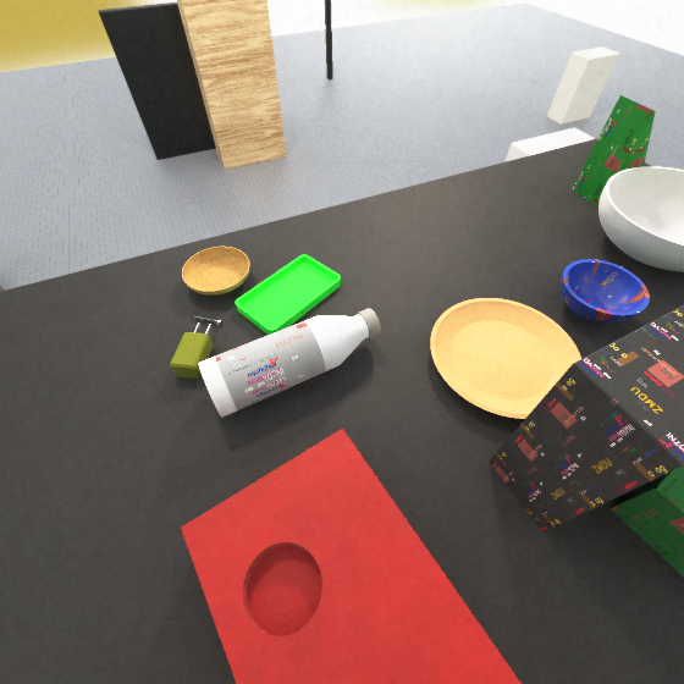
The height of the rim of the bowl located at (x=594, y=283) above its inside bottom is 0.03 m.
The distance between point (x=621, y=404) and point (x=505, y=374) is 0.19 m.
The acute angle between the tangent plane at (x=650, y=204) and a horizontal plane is 43 degrees.
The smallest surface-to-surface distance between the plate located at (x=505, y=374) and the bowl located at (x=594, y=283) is 0.03 m.
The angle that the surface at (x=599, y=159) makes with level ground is 90 degrees.
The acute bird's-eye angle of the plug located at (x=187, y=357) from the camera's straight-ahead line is 7 degrees.
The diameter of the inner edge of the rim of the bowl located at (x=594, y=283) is 0.08 m.
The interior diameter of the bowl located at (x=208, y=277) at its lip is 0.08 m.
